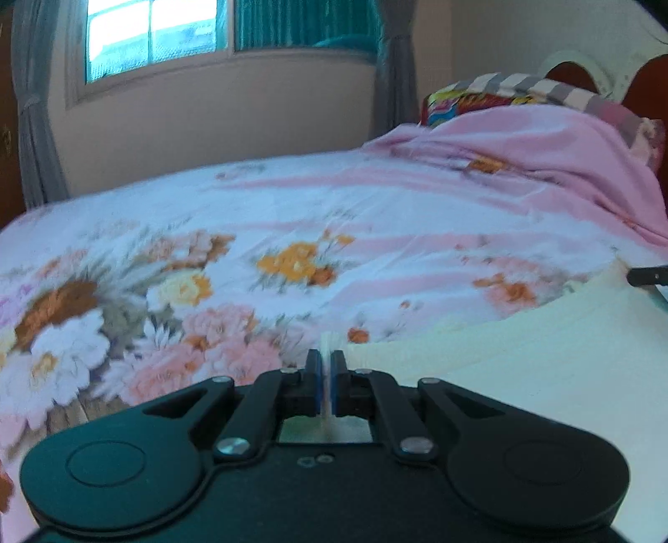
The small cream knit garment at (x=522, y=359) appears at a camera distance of 162 millimetres.
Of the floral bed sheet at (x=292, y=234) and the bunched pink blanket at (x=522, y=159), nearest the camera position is the floral bed sheet.
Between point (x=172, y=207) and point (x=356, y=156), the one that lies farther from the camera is point (x=356, y=156).
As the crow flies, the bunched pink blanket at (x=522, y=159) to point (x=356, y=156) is 403 millimetres.
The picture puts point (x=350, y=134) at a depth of 1435 millimetres.
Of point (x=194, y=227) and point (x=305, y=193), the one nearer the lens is point (x=194, y=227).
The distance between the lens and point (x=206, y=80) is 1119 millimetres.
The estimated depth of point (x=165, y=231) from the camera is 359 millimetres.
